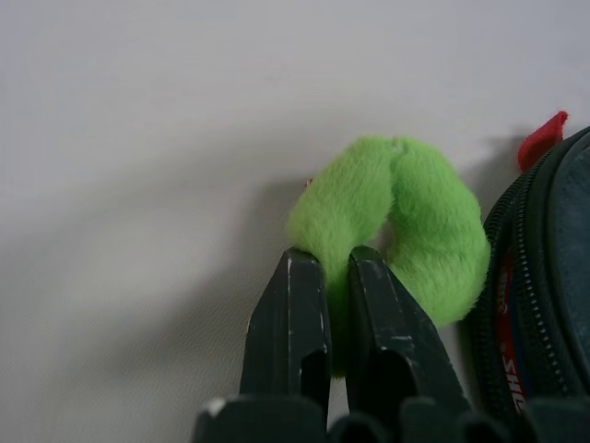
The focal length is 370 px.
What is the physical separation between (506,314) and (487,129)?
9.1 cm

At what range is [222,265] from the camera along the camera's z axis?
0.11 m

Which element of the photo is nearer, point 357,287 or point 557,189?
point 357,287

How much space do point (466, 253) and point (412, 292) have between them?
0.70 inches

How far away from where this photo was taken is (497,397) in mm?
98

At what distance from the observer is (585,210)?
0.331 ft

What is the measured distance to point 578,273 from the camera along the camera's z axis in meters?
0.10

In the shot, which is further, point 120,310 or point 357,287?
point 120,310

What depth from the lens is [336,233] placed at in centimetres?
8.2

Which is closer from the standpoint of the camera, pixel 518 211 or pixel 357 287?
pixel 357 287

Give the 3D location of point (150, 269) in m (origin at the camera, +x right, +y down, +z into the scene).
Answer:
(-0.042, 0.013, 0.105)

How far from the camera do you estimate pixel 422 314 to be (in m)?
0.07

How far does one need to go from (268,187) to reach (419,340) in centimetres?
7.5

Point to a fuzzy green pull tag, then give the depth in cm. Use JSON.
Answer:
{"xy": [396, 221], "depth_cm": 9.7}

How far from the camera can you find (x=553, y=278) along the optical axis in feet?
0.28

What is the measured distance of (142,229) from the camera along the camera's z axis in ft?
0.36

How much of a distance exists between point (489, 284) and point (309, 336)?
6.7 cm

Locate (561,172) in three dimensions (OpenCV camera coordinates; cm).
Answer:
(7.6, -1.5, 10.2)
